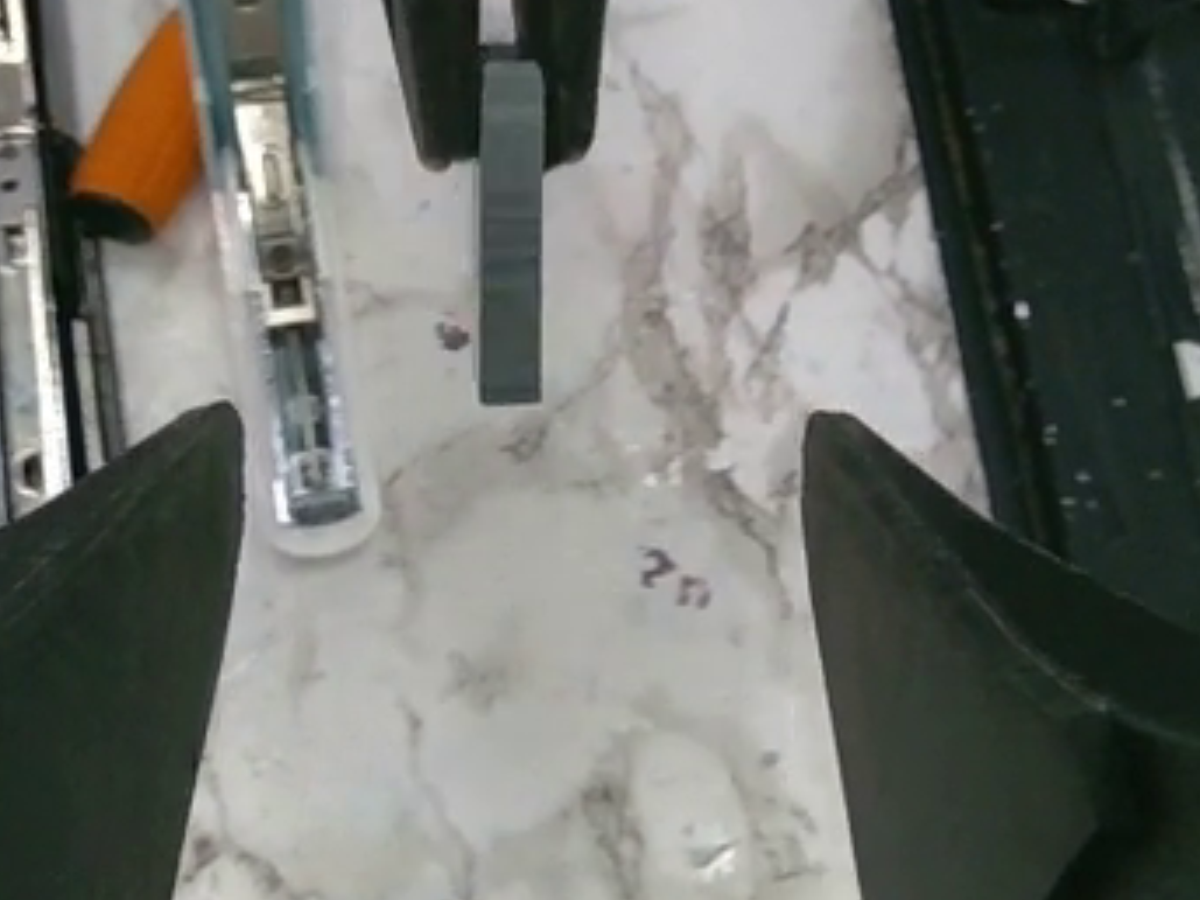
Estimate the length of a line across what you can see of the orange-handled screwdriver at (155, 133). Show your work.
True size: about 2.6 cm
Edges: (105, 108), (202, 157)
Apparent size = sqrt((202 - 105)^2 + (157 - 108)^2) = 109 px
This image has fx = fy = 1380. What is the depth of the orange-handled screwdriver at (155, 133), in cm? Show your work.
Depth = focal length * true size / apparent size = 1380 * 2.6 / 109 = 32.9 cm
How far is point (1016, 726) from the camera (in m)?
0.076
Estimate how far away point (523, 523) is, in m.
0.349
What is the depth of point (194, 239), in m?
0.360
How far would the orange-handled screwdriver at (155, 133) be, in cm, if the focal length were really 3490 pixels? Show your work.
Depth = focal length * true size / apparent size = 3490 * 2.6 / 109 = 83.2 cm
